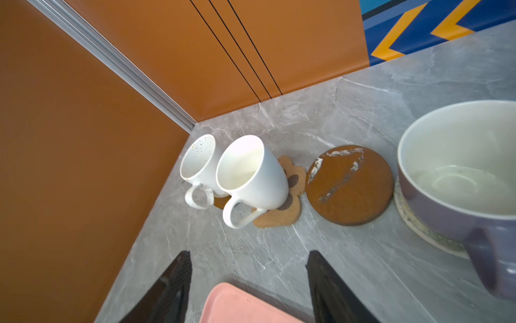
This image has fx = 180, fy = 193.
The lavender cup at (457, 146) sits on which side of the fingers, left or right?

right

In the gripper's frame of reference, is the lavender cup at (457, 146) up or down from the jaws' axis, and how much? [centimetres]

1.9 centimeters up

